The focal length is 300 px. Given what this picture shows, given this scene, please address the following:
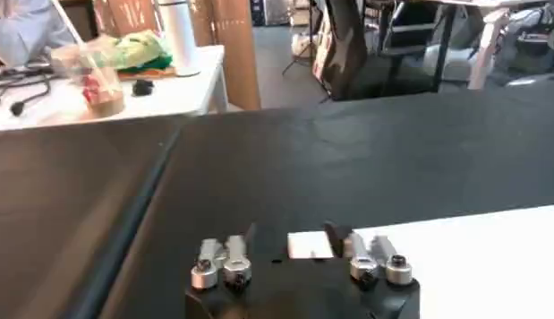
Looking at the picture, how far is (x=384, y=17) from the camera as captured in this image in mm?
2131

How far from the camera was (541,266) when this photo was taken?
0.225 m

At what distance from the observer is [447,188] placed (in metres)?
0.318

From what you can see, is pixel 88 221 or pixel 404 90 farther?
pixel 404 90

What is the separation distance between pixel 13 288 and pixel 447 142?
49.8 cm

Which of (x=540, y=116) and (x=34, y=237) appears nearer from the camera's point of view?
(x=34, y=237)

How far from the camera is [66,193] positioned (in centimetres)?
37.0

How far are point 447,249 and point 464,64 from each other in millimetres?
2797

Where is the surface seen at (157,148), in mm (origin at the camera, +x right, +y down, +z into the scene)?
(-180, -17, 447)

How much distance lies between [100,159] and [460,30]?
122.11 inches

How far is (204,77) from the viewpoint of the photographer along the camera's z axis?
73.2 centimetres

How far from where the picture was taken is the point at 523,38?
8.461ft

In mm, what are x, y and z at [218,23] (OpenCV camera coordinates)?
(-420, -979, 2130)

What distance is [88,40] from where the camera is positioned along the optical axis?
1.478 meters

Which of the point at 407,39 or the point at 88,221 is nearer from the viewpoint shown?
the point at 88,221

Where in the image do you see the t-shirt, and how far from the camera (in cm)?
(477, 259), 23.3 cm

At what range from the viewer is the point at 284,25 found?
18.691 ft

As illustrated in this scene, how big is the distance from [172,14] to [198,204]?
1.746 feet
